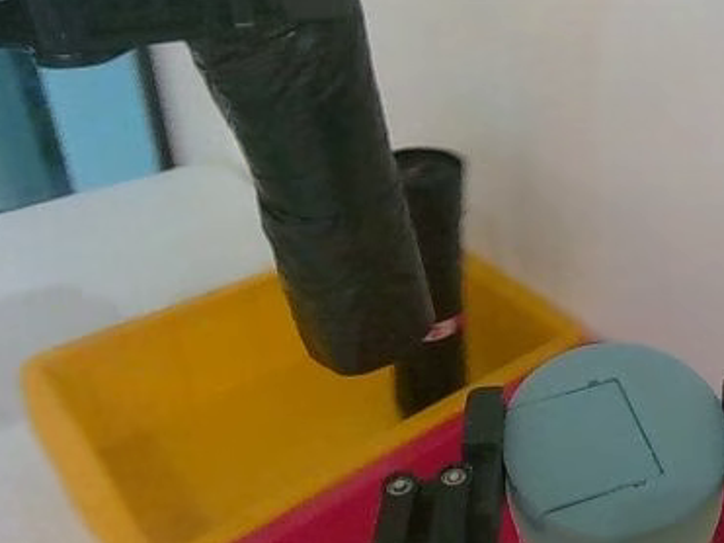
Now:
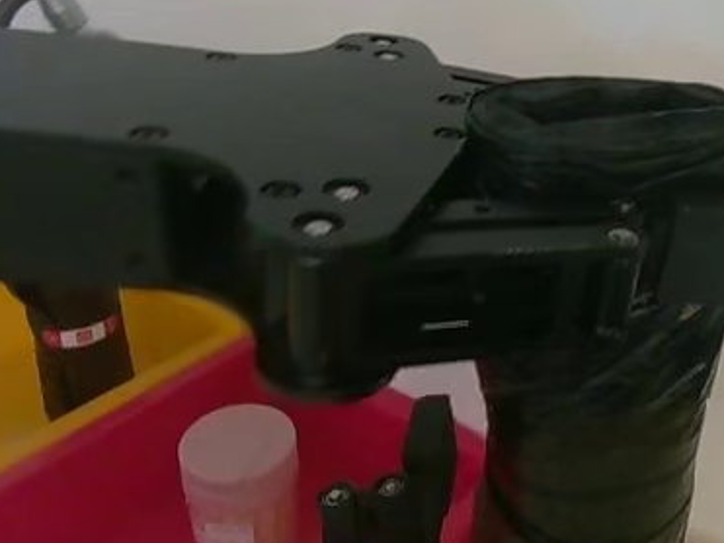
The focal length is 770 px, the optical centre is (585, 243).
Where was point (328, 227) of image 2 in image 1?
on the gripper
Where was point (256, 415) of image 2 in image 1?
hidden
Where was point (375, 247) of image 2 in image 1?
on the gripper
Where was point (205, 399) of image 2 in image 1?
hidden
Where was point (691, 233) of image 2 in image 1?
moved
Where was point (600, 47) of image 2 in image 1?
out of view
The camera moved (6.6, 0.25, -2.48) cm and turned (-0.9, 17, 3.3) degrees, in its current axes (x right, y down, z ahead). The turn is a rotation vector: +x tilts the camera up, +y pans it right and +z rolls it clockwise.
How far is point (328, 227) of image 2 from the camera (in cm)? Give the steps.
Same point in image 1: it moves with the camera, so can't triangulate
Depth by eye ≈ 10.7 cm
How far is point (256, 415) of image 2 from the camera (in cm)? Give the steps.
Same point in image 1: hidden, so can't triangulate
Depth by eye ≈ 35.8 cm
